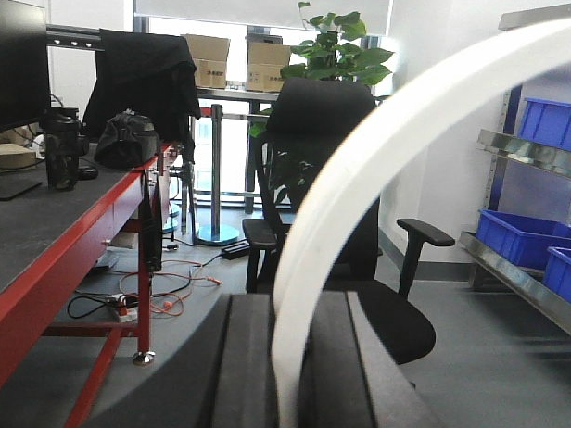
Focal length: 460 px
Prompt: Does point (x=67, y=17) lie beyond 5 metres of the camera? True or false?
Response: False

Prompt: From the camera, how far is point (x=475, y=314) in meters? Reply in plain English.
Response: The camera is 2.30 metres from point (x=475, y=314).

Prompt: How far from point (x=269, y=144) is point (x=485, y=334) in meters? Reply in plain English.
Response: About 1.36 metres, straight-line.

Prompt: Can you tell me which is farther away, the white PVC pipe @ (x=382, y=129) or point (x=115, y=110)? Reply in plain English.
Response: Point (x=115, y=110) lies farther out.

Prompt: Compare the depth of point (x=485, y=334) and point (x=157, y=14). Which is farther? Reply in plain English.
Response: Point (x=157, y=14) is more distant.

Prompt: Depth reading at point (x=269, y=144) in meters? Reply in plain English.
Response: It's roughly 1.61 metres from the lens.

